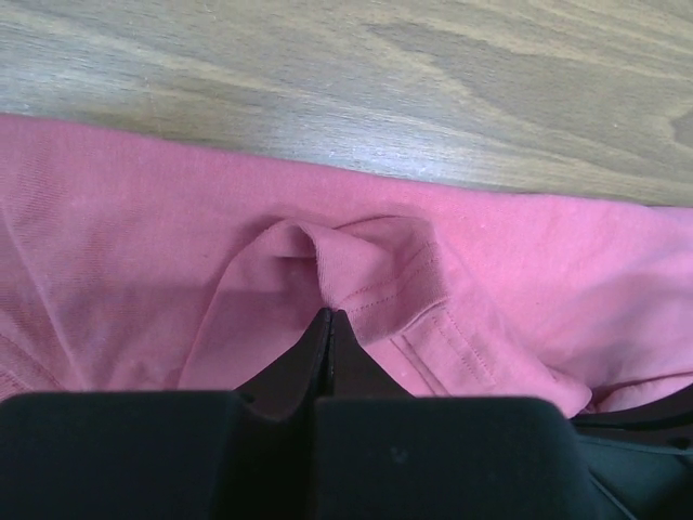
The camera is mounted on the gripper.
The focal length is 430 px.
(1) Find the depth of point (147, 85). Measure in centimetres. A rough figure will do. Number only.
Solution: 13
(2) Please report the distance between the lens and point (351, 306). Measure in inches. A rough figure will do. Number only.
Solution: 6
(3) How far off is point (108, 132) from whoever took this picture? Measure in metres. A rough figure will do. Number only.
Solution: 0.12
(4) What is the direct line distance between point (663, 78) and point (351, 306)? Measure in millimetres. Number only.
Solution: 209
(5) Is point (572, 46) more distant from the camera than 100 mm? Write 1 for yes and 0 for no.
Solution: 1
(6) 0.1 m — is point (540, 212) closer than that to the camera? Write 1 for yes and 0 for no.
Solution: 0
